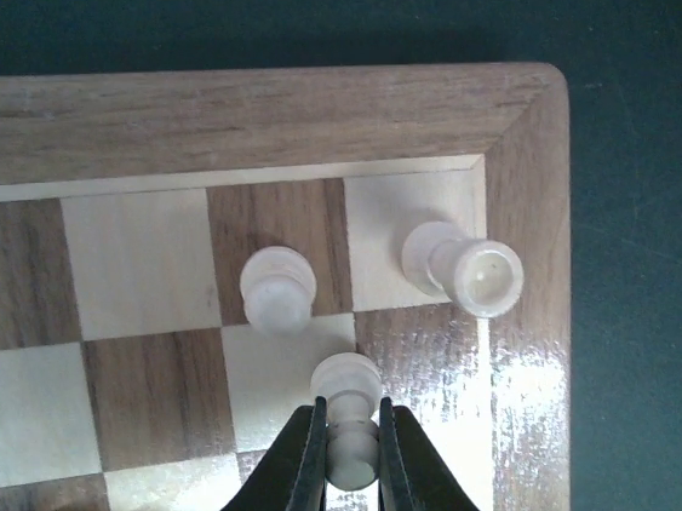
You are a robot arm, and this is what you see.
Input: Find which of the spot at pixel (302, 442) and the spot at pixel (92, 397) lies farther from the camera.
Output: the spot at pixel (92, 397)
Input: what depth is the spot at pixel (597, 235) at
Output: 14.1 centimeters
Input: What's the distance between the spot at pixel (597, 235) and the spot at pixel (185, 42)?
Output: 12.7 centimeters
Input: Range to the spot at pixel (560, 194)?
Output: 11.2 centimeters
Input: Can you tell how far the spot at pixel (185, 42) is from the camera?
Output: 12.0 centimeters
Input: Length of the straight line joining the spot at pixel (560, 194) and the spot at pixel (302, 442)?
Output: 8.3 centimeters
Input: What's the z-distance of the spot at pixel (275, 74) from the camera?
Output: 10.0 centimeters
